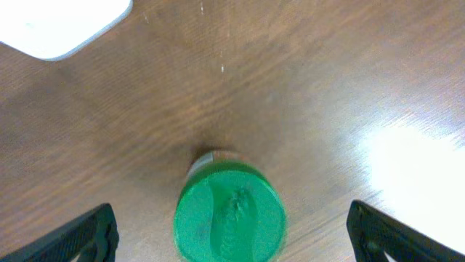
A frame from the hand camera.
What's the approach-axis offset to the green-lidded jar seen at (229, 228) from the fingertips? A rough figure will do. Say it as you would aloud.
Answer: Twenty-four millimetres.
How far should the fingers shift up or down, in the wrist frame, to be in line with the green-lidded jar? A rough figure will do. Say it as you would aloud.
Answer: Down by thirty-four millimetres.
